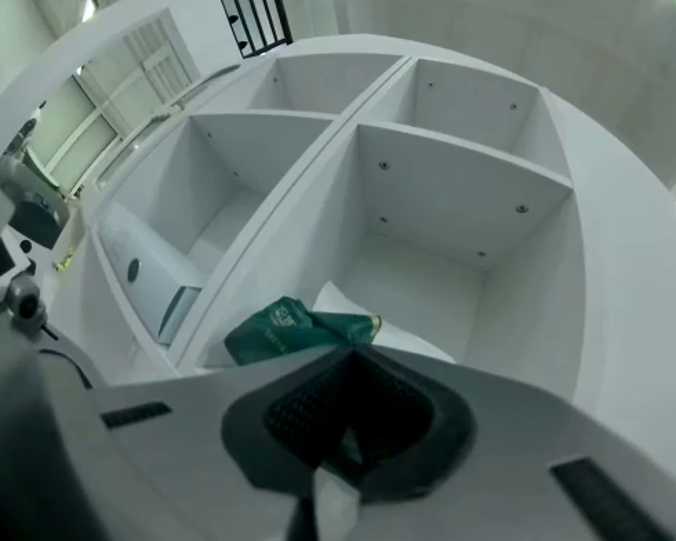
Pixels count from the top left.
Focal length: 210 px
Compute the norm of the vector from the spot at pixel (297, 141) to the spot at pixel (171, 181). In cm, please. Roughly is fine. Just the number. 34
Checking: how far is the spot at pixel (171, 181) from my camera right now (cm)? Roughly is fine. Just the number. 38
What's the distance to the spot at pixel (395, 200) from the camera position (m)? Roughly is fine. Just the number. 0.30
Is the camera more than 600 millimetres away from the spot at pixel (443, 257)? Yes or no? No.
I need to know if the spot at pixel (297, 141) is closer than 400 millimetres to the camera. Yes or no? Yes.
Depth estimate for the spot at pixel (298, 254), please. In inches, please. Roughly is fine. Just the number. 9
